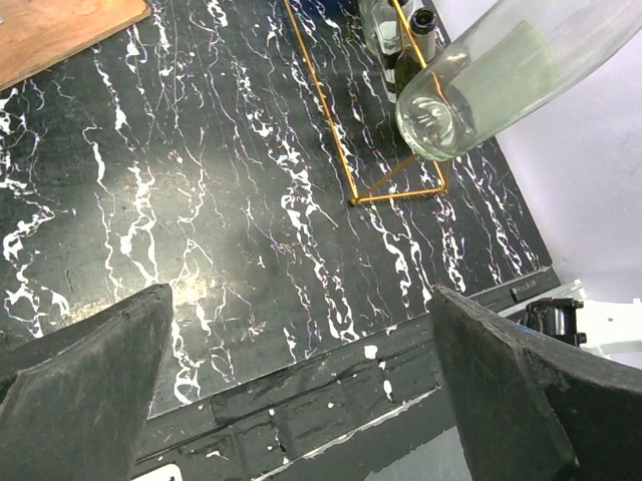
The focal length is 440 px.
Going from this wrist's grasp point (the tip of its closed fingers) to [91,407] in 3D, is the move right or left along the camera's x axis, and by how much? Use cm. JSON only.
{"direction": "left", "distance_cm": 4.2}

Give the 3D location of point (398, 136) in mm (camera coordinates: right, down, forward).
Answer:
(134, -179, 755)

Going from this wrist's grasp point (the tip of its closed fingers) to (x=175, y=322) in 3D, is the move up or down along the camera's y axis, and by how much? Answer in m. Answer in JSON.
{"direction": "down", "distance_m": 0.071}

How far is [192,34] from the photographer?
61.3cm

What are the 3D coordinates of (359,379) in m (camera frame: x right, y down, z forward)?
(0.050, 0.180, 0.561)

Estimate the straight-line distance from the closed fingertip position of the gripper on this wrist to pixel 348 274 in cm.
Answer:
46.0

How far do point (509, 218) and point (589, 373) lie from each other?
0.819 m

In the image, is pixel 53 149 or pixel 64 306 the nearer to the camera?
pixel 64 306

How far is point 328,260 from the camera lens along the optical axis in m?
0.597

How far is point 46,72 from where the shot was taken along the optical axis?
49.2 cm

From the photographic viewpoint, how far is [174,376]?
450 millimetres

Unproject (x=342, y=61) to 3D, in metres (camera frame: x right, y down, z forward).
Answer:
(0.037, -0.309, 0.751)

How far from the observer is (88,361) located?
0.294ft

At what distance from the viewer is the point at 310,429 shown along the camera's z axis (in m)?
0.504

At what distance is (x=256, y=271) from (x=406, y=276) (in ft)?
0.790

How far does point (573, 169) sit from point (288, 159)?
553mm

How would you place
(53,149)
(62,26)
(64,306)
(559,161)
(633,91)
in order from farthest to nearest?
(559,161), (633,91), (62,26), (53,149), (64,306)

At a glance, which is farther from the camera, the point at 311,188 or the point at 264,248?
the point at 311,188

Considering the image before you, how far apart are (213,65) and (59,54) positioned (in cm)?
19.5

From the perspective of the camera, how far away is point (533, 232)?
854mm

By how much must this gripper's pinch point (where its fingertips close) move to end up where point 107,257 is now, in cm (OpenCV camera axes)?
(-22.2, -0.1, 30.8)

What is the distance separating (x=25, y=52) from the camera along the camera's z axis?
476mm

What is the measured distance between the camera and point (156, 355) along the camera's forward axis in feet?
0.437

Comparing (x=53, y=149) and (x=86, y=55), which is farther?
(x=86, y=55)

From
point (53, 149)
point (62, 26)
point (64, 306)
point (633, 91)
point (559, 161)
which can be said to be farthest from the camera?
point (559, 161)

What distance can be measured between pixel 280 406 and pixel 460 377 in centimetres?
41.4

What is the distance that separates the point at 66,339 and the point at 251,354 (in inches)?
16.67
